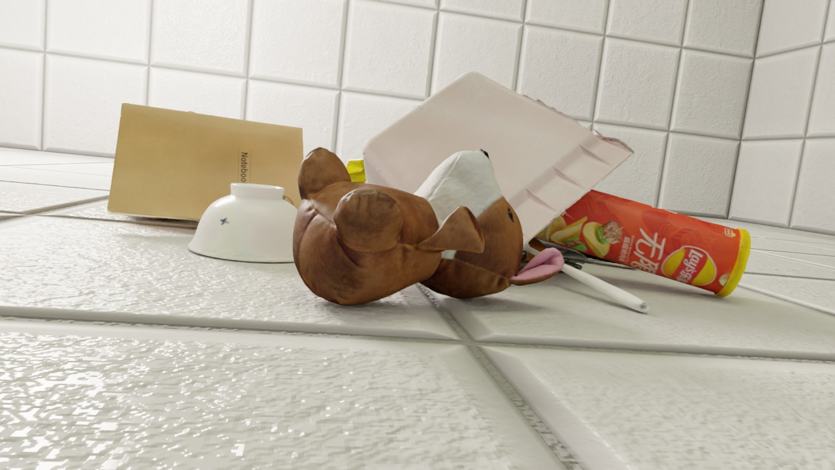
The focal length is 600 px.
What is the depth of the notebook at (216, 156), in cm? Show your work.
Opposite edges: (114, 160), (298, 185)
Physical size ≈ 21.3 cm
Size in pixels = √((298 - 114)² + (185 - 160)²) = 186 px
Depth = focal length × physical size / size in pixels = 600 × 21.3 / 186 = 68.7 cm
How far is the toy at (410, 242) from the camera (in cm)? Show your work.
Opposite edges: (300, 196), (562, 268)
Physical size ≈ 20.1 cm
Size in pixels = √((562 - 300)² + (268 - 196)²) = 272 px
Depth = focal length × physical size / size in pixels = 600 × 20.1 / 272 = 44.3 cm
